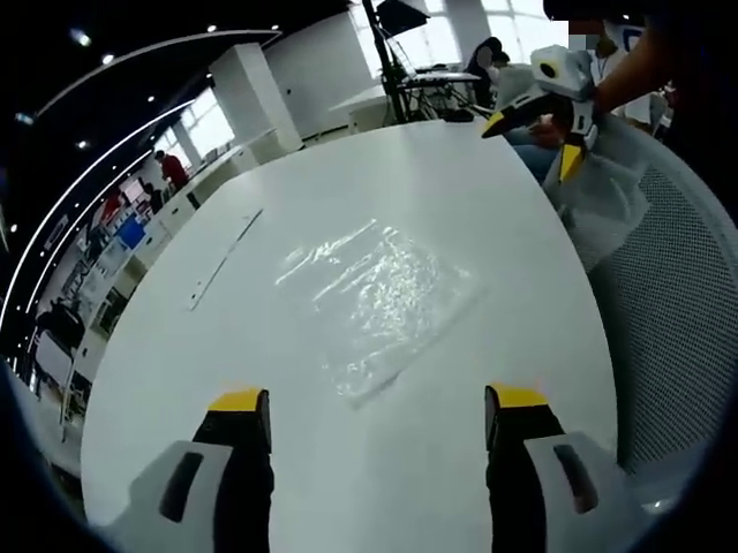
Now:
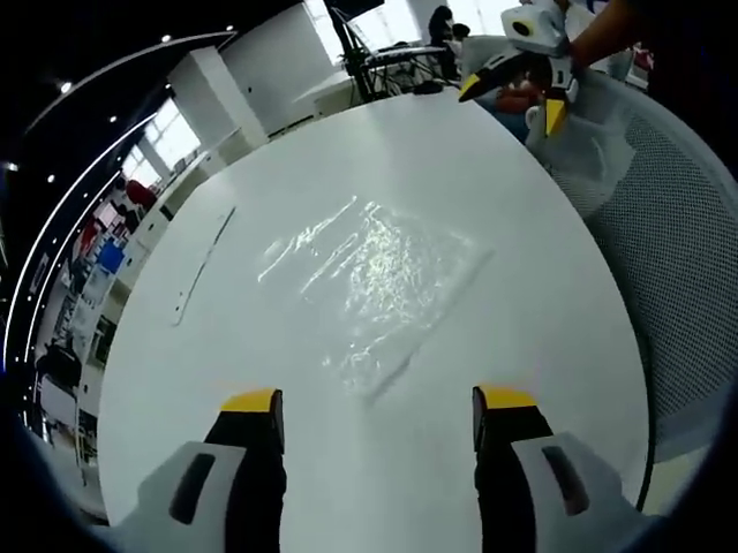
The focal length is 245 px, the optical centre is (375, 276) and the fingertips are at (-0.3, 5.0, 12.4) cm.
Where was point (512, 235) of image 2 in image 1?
[511, 274]
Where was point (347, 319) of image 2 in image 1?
[350, 332]
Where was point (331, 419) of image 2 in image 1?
[321, 419]
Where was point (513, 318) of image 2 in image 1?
[497, 351]
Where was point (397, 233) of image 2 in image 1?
[407, 259]
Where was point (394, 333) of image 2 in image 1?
[389, 350]
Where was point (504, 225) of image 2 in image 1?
[506, 263]
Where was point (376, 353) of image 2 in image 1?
[370, 365]
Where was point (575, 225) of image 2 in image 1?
[575, 271]
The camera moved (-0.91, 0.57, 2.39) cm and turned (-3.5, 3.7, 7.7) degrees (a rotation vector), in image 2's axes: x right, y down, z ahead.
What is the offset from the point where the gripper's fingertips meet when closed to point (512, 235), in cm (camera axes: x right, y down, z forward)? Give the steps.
Match in image 1: (511, 274)
Lens distortion: significant, but it mostly cancels in the depth
With the camera's turn undone = (511, 274) rotated by (3.5, -3.7, -7.7) degrees = (489, 243)
Parallax in x = 489 - 512 = -23 px
Pixels from centre = 489 - 375 = 114 px
Depth = (focal length × move right - pixels from centre × move ahead) / parallax = (245 × (-0.91) - 114 × 2.39) / (-23) = (-222.95 - 272.46) / (-23) = -495.41 / (-23) = 21.5 cm
Right of the camera ≈ 13.8 cm
Down from the camera ≈ -4.1 cm
From the fingertips = (right, down, depth) - fingertips = (13.8, -4.1, 21.5) - (-0.3, 5.0, 12.4) = (14.1, -9.1, 9.1) cm
Is that point where the fingertips would close? no
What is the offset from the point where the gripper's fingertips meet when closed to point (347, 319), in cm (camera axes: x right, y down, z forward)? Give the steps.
Match in image 1: (350, 332)
Lens distortion: small
With the camera's turn undone = (350, 332) rotated by (3.5, -3.7, -7.7) degrees = (341, 321)
Parallax in x = 341 - 347 = -6 px, too small to triangulate
Depth by eye ≈ 21.7 cm
Right of the camera = (x - centre x) × depth / focal length = (347 - 375) × 21.7 / 245 = -2.5 cm
Down from the camera = (y - centre y) × depth / focal length = (319 - 276) × 21.7 / 245 = 3.8 cm
From the fingertips = (right, down, depth) - fingertips = (-2.5, 3.8, 21.7) - (-0.3, 5.0, 12.4) = (-2.2, -1.2, 9.3) cm
Is that point where the fingertips would close? no
